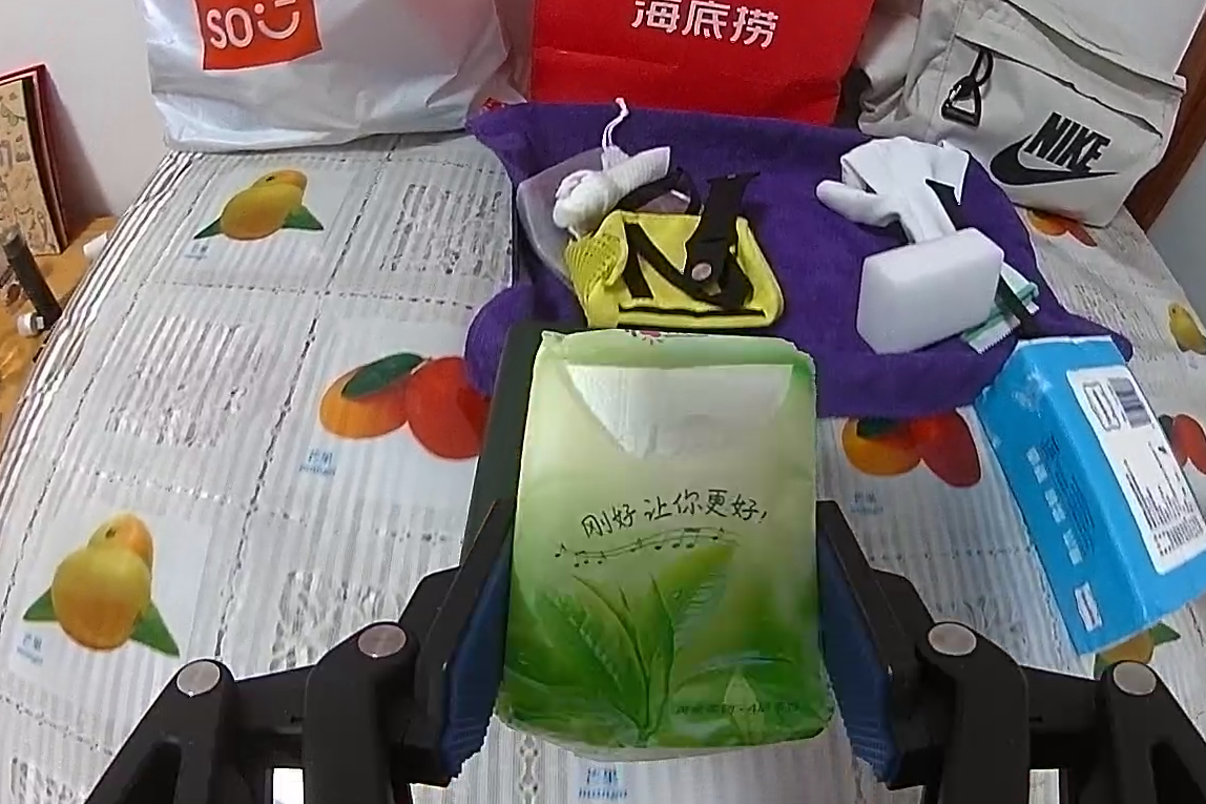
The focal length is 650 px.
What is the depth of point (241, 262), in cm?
30.2
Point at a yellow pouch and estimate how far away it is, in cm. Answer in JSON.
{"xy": [677, 274], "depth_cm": 31.9}
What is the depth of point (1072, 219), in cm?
50.8
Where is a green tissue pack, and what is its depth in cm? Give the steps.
Pixel: (666, 548)
Edges: (512, 539), (814, 555)
Apparent size = sqrt((814 - 512)^2 + (555 - 539)^2) = 302 px
Physical size: about 5.0 cm
Depth = focal length * physical size / apparent size = 650 * 5.0 / 302 = 10.8 cm
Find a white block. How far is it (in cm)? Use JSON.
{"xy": [929, 295], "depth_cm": 31.3}
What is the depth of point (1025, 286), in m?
0.36
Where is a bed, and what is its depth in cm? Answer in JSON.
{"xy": [277, 295], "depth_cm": 29.3}
